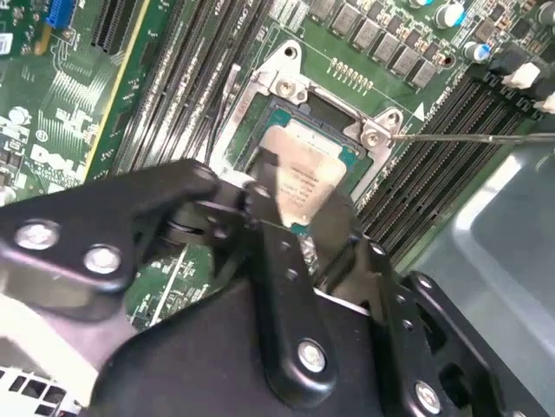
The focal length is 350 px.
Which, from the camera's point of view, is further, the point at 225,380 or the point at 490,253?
the point at 490,253

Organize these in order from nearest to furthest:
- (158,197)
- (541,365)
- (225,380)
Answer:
1. (225,380)
2. (158,197)
3. (541,365)

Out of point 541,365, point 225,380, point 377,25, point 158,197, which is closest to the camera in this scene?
point 225,380

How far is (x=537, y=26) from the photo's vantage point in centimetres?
14.6

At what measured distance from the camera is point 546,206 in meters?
0.148

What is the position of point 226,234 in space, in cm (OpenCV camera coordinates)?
(-1.5, 0.9, 10.7)

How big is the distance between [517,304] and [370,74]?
0.377 ft

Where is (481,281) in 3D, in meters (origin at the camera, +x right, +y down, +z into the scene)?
(0.095, 0.035, 0.158)

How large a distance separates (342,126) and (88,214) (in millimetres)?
120

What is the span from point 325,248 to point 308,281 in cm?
6.6

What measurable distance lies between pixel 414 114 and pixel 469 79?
0.087ft

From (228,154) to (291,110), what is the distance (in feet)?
0.119

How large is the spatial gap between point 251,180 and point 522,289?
12.0cm

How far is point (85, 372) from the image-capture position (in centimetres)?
5.6

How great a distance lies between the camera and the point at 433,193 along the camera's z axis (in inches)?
7.06

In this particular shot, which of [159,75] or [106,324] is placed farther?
[159,75]

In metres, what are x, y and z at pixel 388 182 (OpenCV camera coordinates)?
(0.058, -0.012, 0.176)

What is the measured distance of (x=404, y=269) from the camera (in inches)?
7.93

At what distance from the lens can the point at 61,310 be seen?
6.1 cm

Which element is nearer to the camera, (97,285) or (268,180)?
(97,285)

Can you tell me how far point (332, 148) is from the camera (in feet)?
0.529

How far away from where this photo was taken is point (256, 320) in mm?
74

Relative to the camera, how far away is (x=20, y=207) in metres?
0.066
